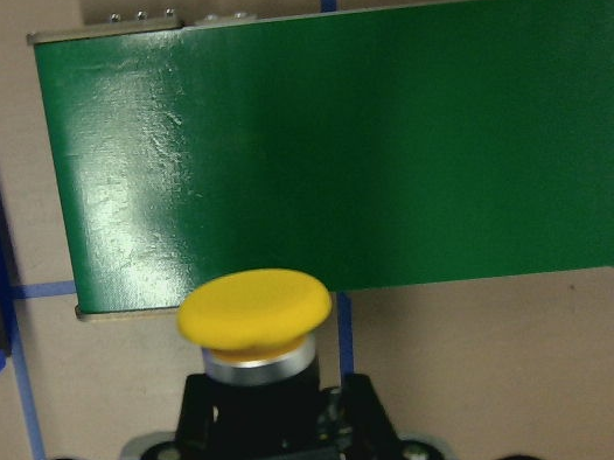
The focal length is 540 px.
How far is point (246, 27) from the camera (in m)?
0.273
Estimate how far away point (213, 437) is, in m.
0.133
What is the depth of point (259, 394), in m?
0.143
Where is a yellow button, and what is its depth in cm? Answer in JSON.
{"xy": [249, 314], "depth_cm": 14.8}
